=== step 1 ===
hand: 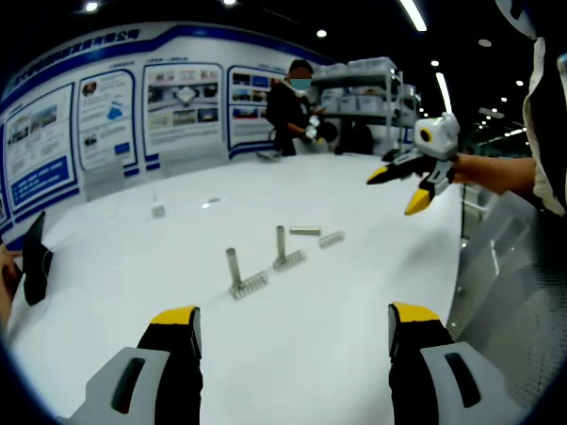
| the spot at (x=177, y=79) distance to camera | 157 centimeters |
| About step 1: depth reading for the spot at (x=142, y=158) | 165 centimeters |
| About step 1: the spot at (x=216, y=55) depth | 172 centimeters |
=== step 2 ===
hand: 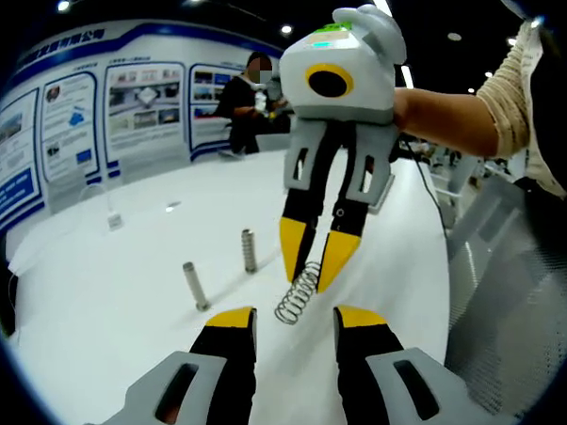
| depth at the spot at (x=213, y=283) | 23 centimeters |
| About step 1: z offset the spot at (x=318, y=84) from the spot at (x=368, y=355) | 248 centimeters |
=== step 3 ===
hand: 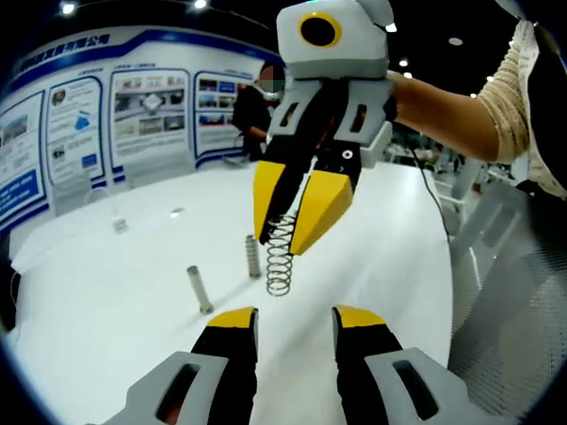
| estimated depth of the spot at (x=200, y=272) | 25 centimeters |
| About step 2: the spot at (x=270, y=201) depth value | 48 centimeters |
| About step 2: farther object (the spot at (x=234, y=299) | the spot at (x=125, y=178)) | The spot at (x=125, y=178) |
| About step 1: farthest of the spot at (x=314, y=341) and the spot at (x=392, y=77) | The spot at (x=392, y=77) |
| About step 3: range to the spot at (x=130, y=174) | 80 centimeters |
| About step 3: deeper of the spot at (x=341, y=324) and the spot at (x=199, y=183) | The spot at (x=199, y=183) |
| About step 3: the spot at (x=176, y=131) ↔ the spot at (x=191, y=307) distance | 224 centimeters |
